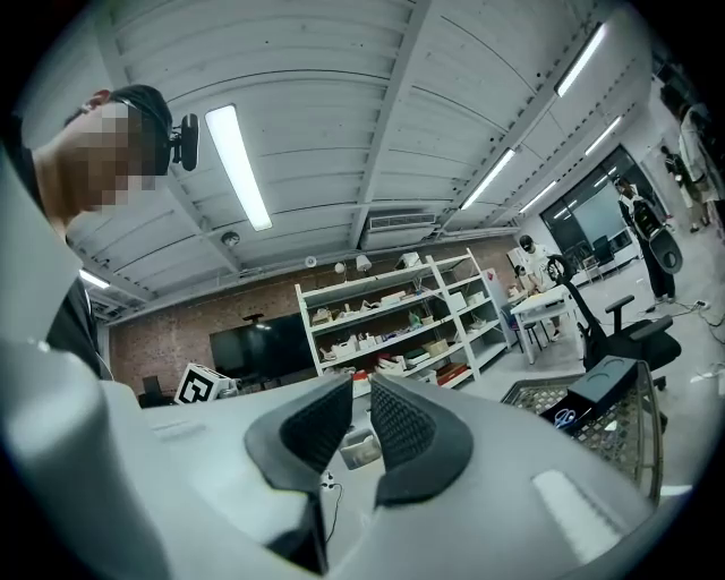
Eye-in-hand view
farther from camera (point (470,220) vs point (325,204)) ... Point (470,220).
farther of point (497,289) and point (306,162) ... Point (497,289).
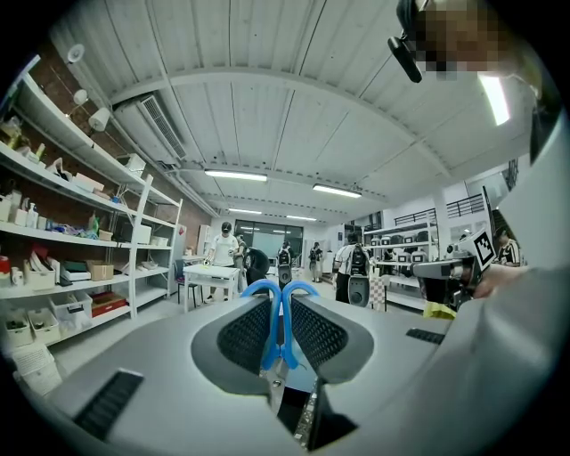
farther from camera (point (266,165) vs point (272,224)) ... Point (272,224).
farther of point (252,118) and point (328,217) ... Point (328,217).
